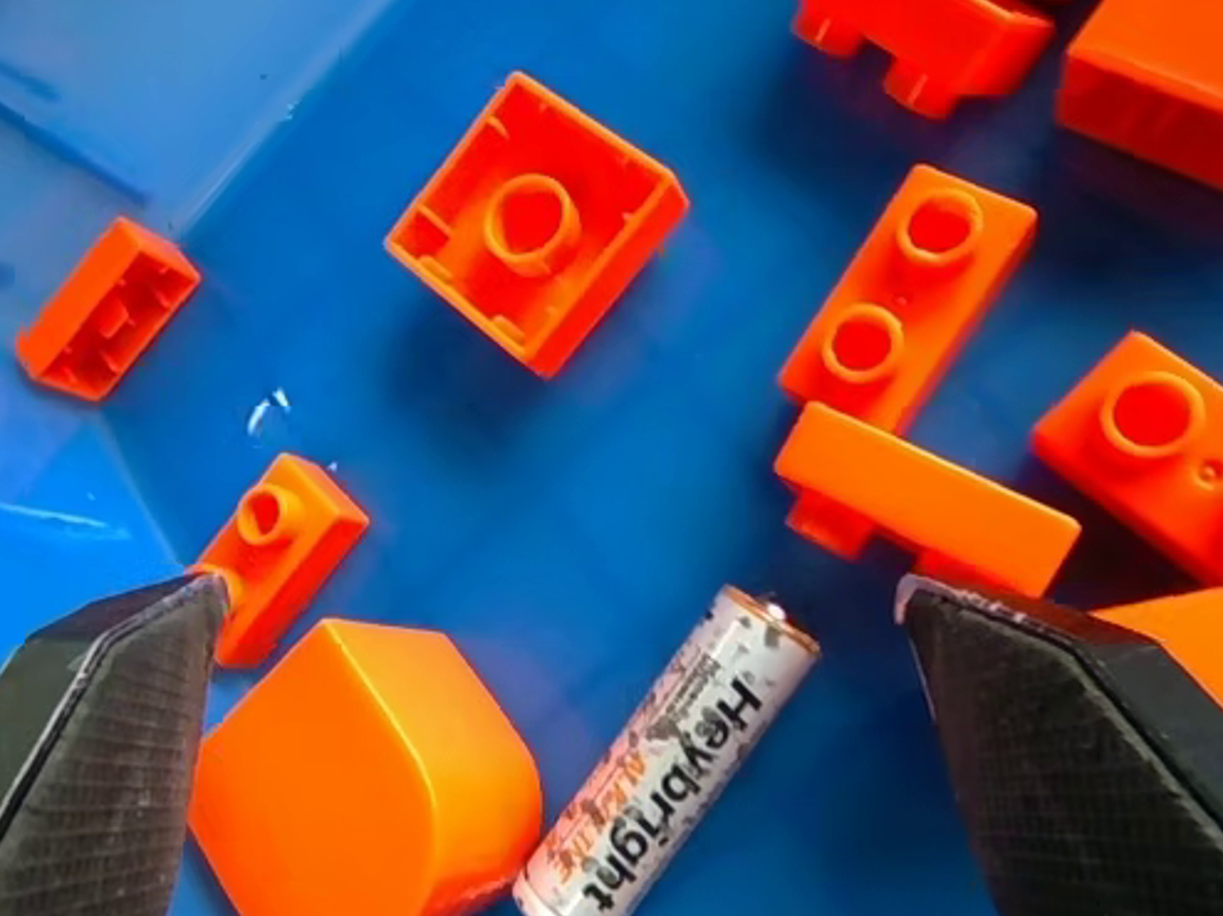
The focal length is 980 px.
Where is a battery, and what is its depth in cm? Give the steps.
Pixel: (743, 659)
Edges: (617, 739), (709, 806)
Span in the image = sqrt((709 - 617)^2 + (806 - 739)^2) = 114 px
Actual span ≈ 1.4 cm
Depth = focal length * actual span / span in the image = 980 * 1.4 / 114 = 12.0 cm
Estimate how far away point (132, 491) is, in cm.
18.7
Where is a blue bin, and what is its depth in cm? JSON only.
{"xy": [256, 92], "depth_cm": 18.6}
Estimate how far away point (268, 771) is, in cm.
12.4
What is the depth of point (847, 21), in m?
0.13
